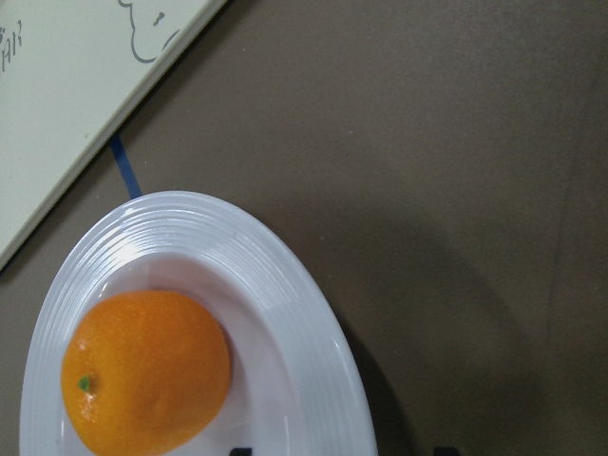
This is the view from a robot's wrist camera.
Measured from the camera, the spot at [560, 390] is 0.140 meters away.
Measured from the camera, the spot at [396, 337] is 0.171 meters away.
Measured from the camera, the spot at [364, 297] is 0.180 meters away.
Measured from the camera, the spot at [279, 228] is 0.207 meters away.
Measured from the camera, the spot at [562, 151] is 0.148 meters away.
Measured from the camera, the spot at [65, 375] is 0.181 meters away.
